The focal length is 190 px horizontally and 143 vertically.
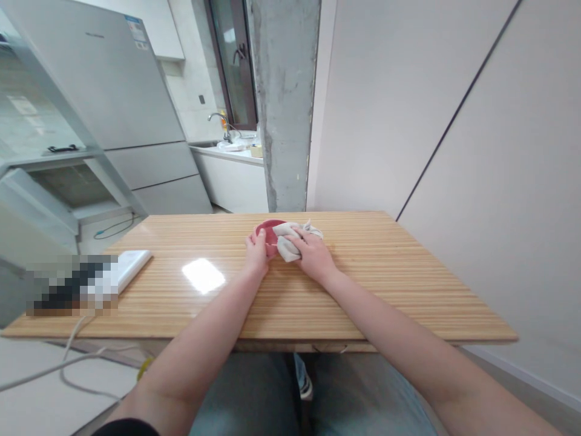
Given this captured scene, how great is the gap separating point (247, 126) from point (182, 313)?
2210mm

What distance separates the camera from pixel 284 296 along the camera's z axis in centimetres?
37.6

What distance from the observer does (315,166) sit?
30.66 inches

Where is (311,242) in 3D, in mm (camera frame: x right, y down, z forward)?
(43, 67, 391)

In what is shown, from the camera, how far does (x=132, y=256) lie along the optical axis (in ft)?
1.449

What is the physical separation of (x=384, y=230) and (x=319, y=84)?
0.627 m

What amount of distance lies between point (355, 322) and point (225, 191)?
1.641 m

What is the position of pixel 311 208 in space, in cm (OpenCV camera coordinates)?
(10.0, -6.3, 93.8)

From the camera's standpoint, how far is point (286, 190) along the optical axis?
2.982ft

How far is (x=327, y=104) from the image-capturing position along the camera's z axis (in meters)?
0.608

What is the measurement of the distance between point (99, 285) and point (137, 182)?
118.9cm

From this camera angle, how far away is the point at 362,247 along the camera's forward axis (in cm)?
50.8

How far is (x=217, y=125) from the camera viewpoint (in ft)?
6.367

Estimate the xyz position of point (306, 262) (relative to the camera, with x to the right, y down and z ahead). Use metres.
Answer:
(0.031, 0.117, 0.384)

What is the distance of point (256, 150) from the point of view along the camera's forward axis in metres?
1.057

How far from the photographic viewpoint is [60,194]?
161.1cm

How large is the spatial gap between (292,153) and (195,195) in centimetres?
120.5
